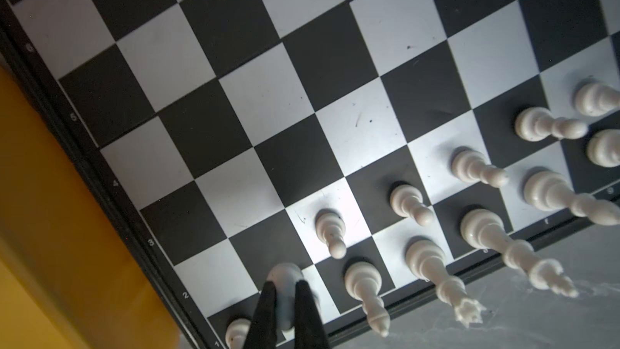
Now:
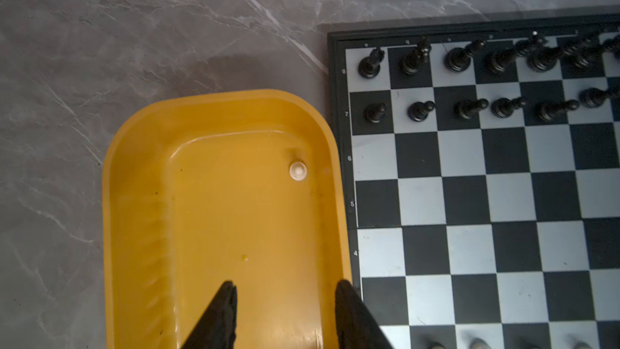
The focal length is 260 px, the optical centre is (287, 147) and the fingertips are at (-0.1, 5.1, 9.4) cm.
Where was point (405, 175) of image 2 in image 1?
[125, 30]
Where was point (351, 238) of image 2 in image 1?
[97, 167]
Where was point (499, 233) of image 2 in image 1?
[299, 50]
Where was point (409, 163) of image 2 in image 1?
[119, 6]
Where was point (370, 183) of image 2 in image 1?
[82, 70]
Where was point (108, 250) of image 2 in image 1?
out of view
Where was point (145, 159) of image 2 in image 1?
out of view
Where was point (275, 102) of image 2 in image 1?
out of view
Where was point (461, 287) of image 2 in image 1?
[274, 157]
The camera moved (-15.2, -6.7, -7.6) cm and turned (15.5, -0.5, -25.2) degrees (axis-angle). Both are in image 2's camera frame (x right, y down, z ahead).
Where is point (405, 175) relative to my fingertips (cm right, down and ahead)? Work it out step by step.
Same point in image 1: (125, 30)
Lens distortion: small
Corrected for the turn = (125, 30) rotated by (-15.5, 0.5, 25.2) degrees = (189, 56)
Shift in x = 189 - 405 = -216 px
Pixels from centre = 189 - 287 = -98 px
Depth = (focal length · move right - pixels from centre · move ahead) / shift = (260 · (-15.2) - (-98) · (-7.6)) / (-216) = (-3952 - 744.8) / (-216) = -4696.8 / (-216) = 21.7 cm
Right of the camera ≈ 10.0 cm
Down from the camera ≈ 2.2 cm
From the fingertips = (right, down, depth) - fingertips = (10.0, 2.2, 21.7) - (-0.1, 5.1, 9.4) = (10.1, -2.9, 12.3) cm
Between the fingers? no
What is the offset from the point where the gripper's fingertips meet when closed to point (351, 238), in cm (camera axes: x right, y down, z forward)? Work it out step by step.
Same point in image 1: (97, 167)
Lens distortion: small
Corrected for the turn = (97, 167) rotated by (-15.5, 0.5, 25.2) degrees = (92, 152)
Shift in x = 92 - 351 = -259 px
Pixels from centre = 92 - 287 = -195 px
Depth = (focal length · move right - pixels from centre · move ahead) / shift = (260 · (-15.2) - (-195) · (-7.6)) / (-259) = (-3952 - 1482) / (-259) = -5434 / (-259) = 21.0 cm
Right of the camera ≈ 5.2 cm
Down from the camera ≈ 6.8 cm
From the fingertips = (right, down, depth) - fingertips = (5.2, 6.8, 21.0) - (-0.1, 5.1, 9.4) = (5.3, 1.7, 11.6) cm
Between the fingers? no
